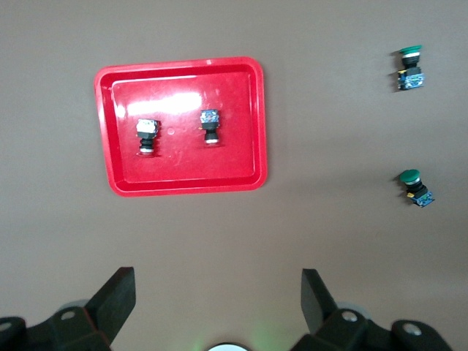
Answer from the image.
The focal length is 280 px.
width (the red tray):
33.1 cm
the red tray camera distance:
58.1 cm
